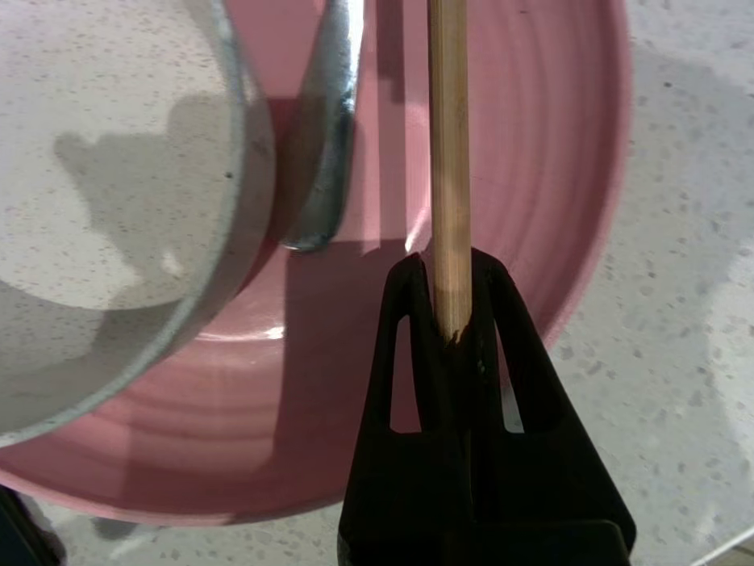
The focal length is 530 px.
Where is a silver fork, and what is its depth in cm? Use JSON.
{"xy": [327, 145], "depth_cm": 14.0}
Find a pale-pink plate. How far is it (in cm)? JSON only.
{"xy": [551, 161], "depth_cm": 13.8}
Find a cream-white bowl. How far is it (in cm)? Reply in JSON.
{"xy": [49, 203], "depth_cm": 14.5}
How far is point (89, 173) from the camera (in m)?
0.14
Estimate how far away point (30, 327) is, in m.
0.14
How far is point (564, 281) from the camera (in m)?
0.13
